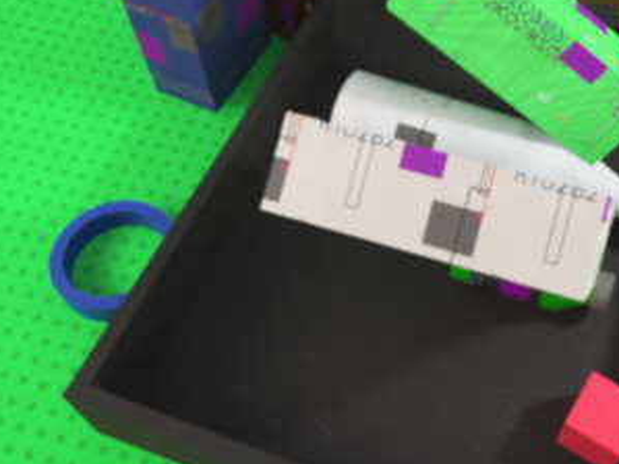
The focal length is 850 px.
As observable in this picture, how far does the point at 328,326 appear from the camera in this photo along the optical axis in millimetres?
681

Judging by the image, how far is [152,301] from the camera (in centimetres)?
64.4

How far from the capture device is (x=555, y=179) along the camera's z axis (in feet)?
2.116

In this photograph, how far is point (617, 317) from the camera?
653 millimetres

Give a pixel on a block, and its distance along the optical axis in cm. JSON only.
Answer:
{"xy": [601, 423], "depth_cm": 57.2}

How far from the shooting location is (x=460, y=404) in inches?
25.04

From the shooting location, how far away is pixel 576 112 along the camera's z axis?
62.5cm

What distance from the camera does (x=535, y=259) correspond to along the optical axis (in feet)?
1.568

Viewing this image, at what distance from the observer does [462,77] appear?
0.791 metres
